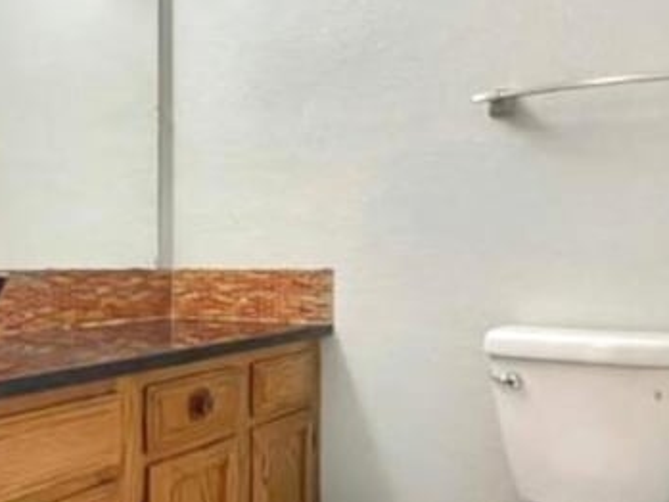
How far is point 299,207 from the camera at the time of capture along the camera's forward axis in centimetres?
192

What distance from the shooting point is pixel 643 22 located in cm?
151

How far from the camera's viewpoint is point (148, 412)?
1334mm

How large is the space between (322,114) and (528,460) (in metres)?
1.03

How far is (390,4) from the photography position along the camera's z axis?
180 centimetres

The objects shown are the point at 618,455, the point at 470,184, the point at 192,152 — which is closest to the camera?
the point at 618,455

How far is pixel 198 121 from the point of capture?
209cm

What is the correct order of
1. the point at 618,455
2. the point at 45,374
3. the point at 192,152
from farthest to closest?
the point at 192,152 → the point at 618,455 → the point at 45,374

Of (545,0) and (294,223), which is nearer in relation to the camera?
(545,0)

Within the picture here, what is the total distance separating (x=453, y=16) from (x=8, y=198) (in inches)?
47.2

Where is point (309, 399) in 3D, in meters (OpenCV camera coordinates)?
(-0.07, 0.40, 1.86)

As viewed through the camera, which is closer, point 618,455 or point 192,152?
point 618,455

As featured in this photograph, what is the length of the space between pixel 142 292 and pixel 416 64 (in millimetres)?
1022

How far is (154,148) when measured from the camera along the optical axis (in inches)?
83.1

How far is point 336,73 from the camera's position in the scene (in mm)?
1869

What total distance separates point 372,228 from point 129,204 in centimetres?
75

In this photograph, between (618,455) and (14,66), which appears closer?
(618,455)

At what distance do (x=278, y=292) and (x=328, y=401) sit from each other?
0.33 metres

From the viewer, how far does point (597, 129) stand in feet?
5.08

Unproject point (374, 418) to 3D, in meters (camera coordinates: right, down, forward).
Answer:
(0.11, 0.44, 1.82)

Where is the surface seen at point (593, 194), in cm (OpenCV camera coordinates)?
(59, -13, 155)

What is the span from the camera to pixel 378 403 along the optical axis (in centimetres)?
182

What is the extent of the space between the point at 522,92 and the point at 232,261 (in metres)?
0.94
